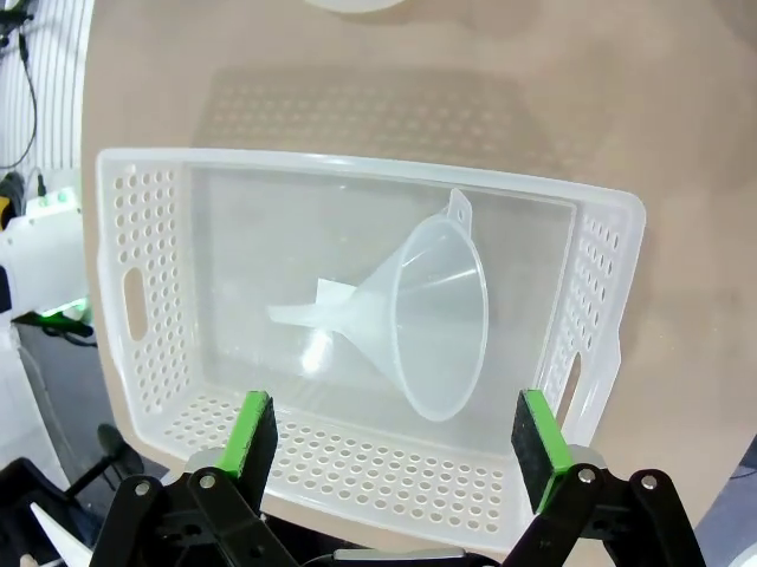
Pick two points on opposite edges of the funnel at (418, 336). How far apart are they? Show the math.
Actual span ≈ 10.9 cm
Edge pixels: (376, 270), (464, 407)
Apparent span = √((464 − 376)² + (407 − 270)²) = 163 px
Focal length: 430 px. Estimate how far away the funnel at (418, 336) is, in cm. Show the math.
Distance = focal length × actual span ÷ apparent span = 430 × 10.9 ÷ 163 = 28.8 cm
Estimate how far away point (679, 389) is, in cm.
23.3
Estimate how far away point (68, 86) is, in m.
0.453
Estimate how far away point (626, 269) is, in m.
0.157
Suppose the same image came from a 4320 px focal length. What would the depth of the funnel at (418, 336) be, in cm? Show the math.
Distance = focal length × actual span ÷ apparent span = 4320 × 10.9 ÷ 163 = 288.9 cm
